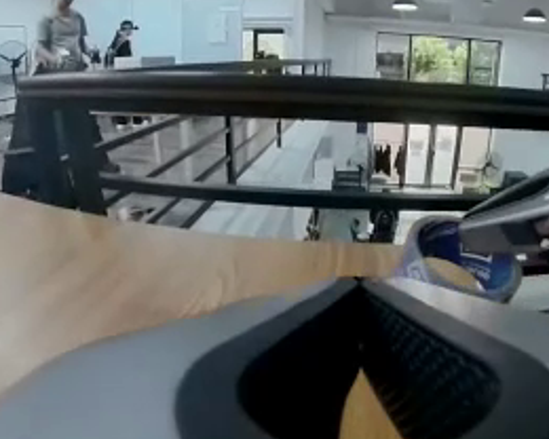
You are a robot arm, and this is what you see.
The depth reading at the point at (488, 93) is 45.4 centimeters.
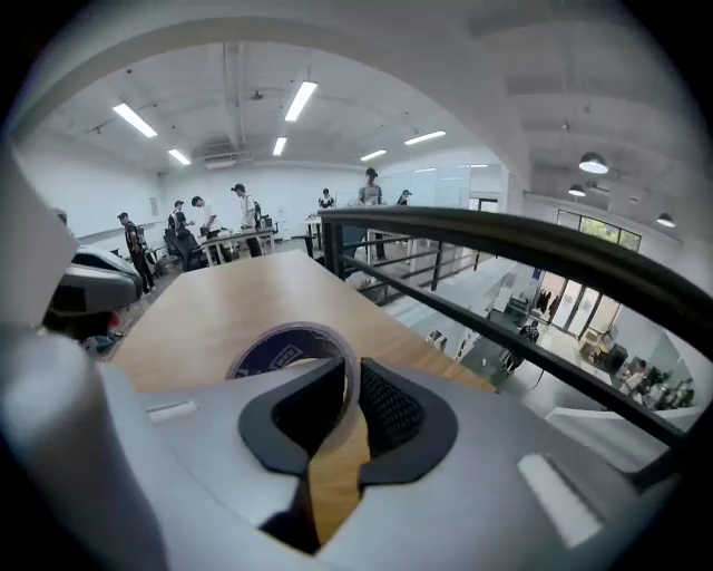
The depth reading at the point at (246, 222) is 313.6 centimeters.
